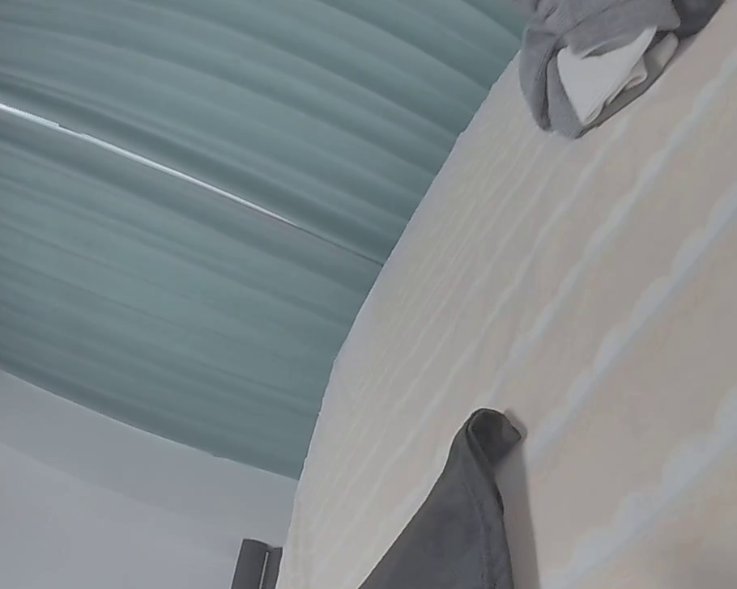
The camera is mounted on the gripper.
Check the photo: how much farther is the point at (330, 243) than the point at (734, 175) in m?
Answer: 1.66 meters.
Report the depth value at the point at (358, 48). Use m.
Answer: 1.45 meters.
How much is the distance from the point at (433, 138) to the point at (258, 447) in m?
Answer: 1.94 meters.
